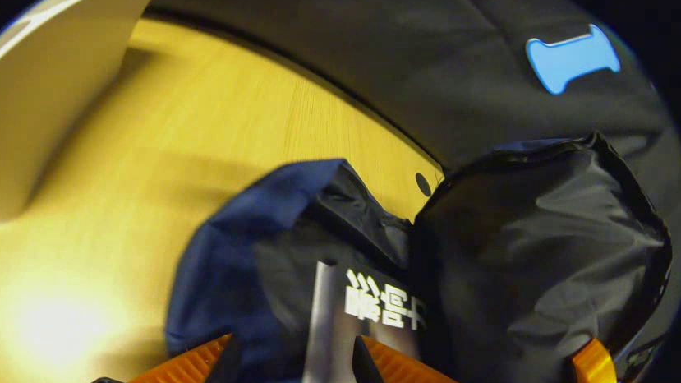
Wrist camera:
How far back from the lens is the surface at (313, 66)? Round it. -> Approximately 39 centimeters.
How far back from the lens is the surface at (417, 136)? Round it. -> Approximately 54 centimeters.
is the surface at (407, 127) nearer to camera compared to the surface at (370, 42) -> Nope.
